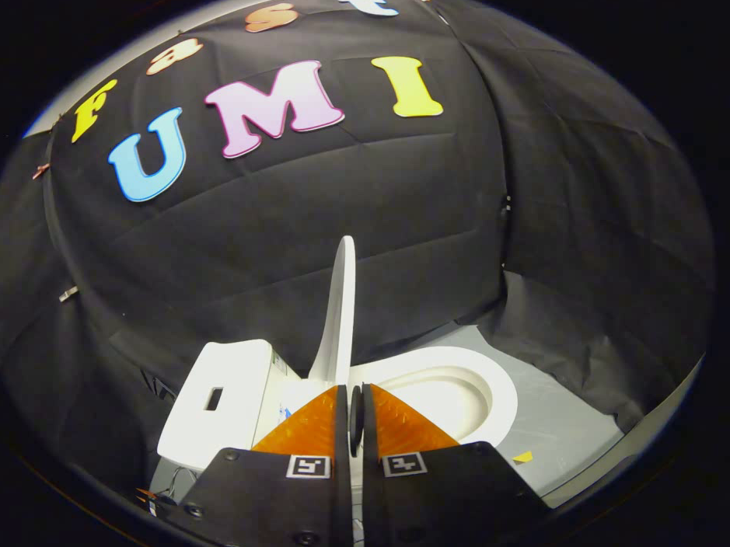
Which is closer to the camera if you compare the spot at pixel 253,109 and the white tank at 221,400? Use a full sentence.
Looking at the spot at pixel 253,109 and the white tank at 221,400, what sits nearer the lens is the white tank at 221,400.
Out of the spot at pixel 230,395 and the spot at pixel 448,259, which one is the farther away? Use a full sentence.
Of the spot at pixel 230,395 and the spot at pixel 448,259, the one sitting further away is the spot at pixel 448,259.
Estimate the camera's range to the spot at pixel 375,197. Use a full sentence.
The estimated depth of the spot at pixel 375,197 from the camera is 27.6 inches.
